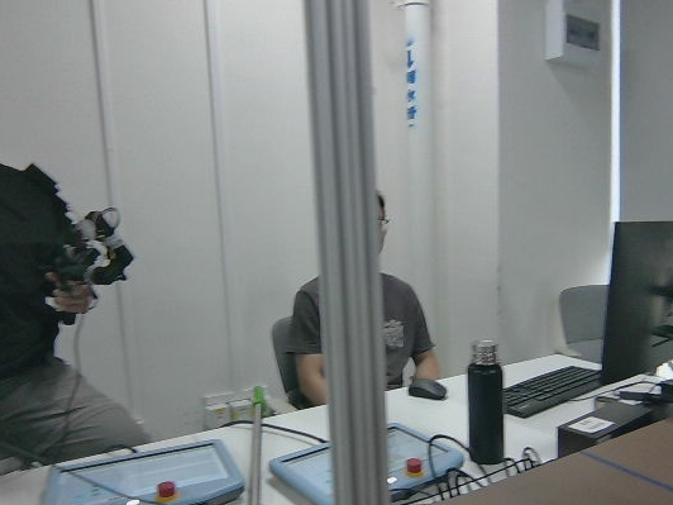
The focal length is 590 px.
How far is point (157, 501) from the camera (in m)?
0.82
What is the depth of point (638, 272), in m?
1.09
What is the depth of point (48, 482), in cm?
87.9
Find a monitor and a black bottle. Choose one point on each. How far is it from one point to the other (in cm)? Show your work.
Monitor: pixel (658, 256), depth ≈ 113.2 cm
Black bottle: pixel (486, 408), depth ≈ 108.3 cm
Difference in the image plane ≈ 44.3 cm
Depth difference = 113.2 - 108.3 = 4.9 cm
Distance = √(difference in the image plane² + depth difference²) = √(44.3² + 4.9²) = 44.6 cm
